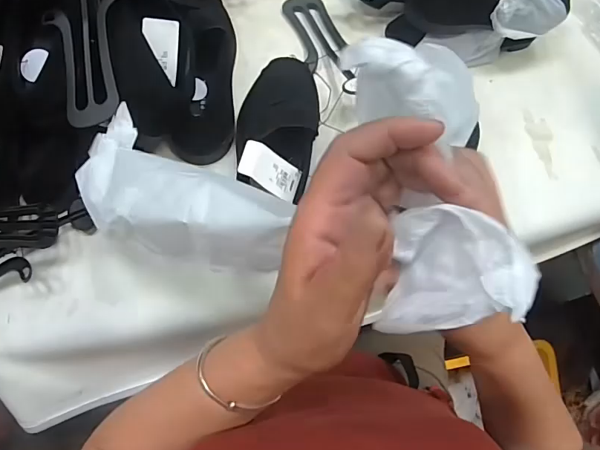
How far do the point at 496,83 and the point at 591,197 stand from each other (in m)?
0.226

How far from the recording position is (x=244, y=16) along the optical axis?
2.012 feet

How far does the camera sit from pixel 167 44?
444 mm

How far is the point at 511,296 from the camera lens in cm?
18.6

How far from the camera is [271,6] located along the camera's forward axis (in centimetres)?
62.0

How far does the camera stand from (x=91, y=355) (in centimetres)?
46.0

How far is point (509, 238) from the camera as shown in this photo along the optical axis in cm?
20.0

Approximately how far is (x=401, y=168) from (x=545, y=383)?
0.214 metres

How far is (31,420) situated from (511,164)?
0.709 metres

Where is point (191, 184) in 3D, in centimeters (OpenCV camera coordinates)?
(-7.5, -2.8, 31.0)

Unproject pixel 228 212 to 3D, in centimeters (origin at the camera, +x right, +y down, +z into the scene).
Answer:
(-4.6, -0.8, 29.1)

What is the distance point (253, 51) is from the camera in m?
0.592

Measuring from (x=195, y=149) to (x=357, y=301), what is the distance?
37.2 cm

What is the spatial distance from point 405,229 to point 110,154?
0.888 ft

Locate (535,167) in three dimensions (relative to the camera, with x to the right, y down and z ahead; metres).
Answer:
(0.333, -0.083, 0.585)

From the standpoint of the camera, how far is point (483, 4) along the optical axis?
1.855ft

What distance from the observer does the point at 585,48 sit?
2.309 ft
